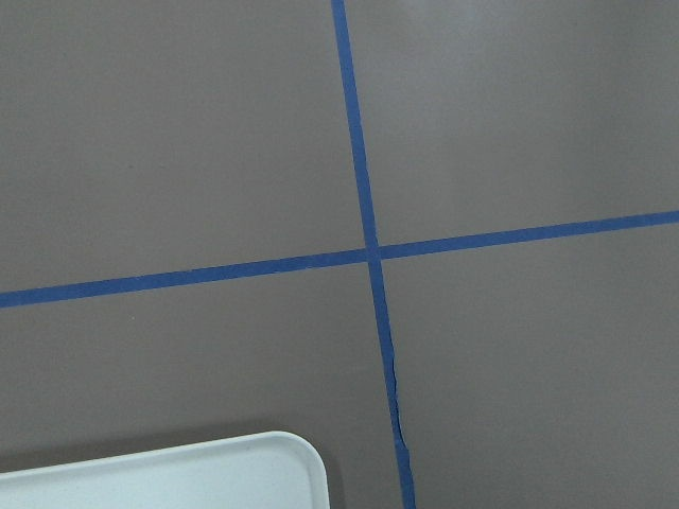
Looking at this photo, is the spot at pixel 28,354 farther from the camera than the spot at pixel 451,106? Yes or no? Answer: no
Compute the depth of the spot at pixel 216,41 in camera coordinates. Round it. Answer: 37 centimeters
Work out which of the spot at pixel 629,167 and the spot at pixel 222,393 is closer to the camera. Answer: the spot at pixel 222,393
